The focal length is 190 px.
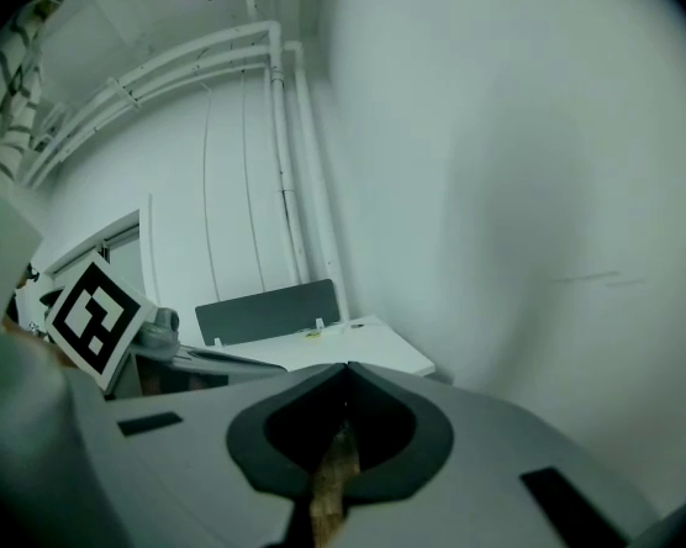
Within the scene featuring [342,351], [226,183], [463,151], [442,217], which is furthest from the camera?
[226,183]

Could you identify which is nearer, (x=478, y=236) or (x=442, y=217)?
(x=478, y=236)

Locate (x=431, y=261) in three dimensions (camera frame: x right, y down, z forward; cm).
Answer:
(28.1, -4.2, 56.7)

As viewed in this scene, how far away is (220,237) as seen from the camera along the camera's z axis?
1.036 metres

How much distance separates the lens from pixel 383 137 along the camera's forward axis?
2.197 ft

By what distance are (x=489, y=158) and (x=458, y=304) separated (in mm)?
373

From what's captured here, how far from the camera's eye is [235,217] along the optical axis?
3.442ft

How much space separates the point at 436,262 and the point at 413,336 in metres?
0.390

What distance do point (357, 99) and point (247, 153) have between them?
0.764 meters

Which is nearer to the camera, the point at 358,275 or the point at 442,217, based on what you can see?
the point at 442,217

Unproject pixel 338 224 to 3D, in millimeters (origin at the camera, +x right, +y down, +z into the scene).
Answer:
(-28, -309, 1144)

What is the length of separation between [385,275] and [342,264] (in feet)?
0.948

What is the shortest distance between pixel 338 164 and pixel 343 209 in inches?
12.46

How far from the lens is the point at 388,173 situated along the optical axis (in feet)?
2.334

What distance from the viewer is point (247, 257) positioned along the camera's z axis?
105.9 centimetres

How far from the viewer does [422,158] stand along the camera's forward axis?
0.485m

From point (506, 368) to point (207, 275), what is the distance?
4.623ft

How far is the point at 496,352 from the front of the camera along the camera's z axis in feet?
1.162

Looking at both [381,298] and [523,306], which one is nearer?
[523,306]

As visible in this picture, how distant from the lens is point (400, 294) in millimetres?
845

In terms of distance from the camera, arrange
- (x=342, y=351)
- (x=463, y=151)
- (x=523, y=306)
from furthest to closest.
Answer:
(x=342, y=351), (x=463, y=151), (x=523, y=306)

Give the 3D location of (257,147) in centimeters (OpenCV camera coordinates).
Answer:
(-57.5, -83.8, 106.2)

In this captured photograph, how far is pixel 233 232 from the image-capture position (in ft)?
3.438
